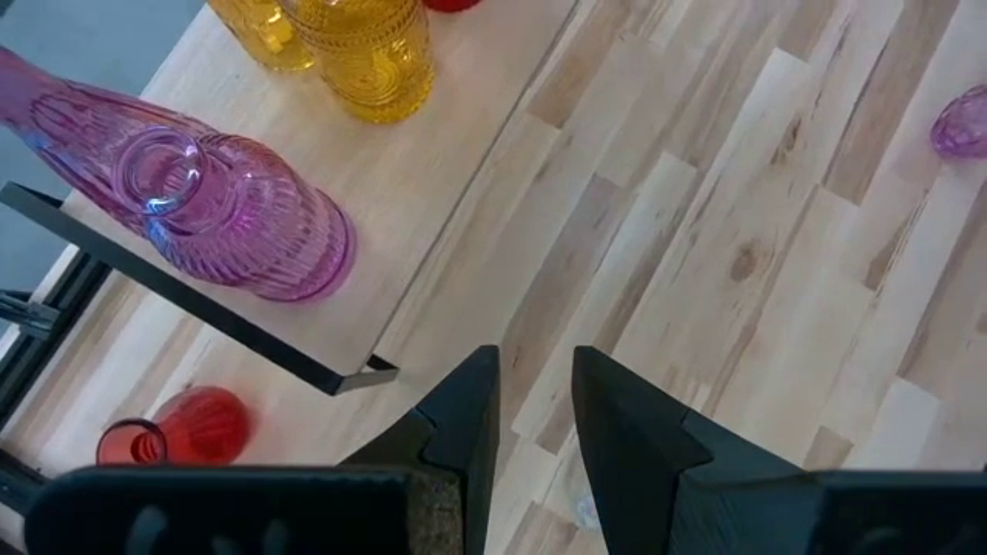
- Against the small vase at pixel <249, 230>, is the red vase at pixel <196, 433> nearer to or farther from the camera? Choose closer or farther.
a: closer
b: farther
- b
- Right or left — which way should the gripper go to line up with the red vase at pixel <196, 433>?
a: right
b: left
- b
- Horizontally, does moving the gripper right lead toward the small vase at pixel <249, 230>?
a: No
b: Yes
- a
